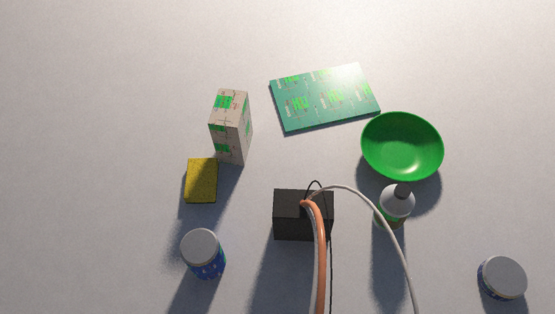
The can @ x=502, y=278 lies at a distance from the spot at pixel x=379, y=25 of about 29.6 in.
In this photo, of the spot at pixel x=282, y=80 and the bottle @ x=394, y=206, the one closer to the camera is the bottle @ x=394, y=206.
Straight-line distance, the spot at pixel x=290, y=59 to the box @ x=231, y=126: 15.5 in.
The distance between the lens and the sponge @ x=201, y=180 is 36.6 in.
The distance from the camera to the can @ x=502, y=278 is 31.4 in.
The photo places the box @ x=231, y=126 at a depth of 33.1 in.
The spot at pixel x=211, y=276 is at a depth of 32.4 in.
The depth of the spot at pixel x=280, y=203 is 31.0 in.
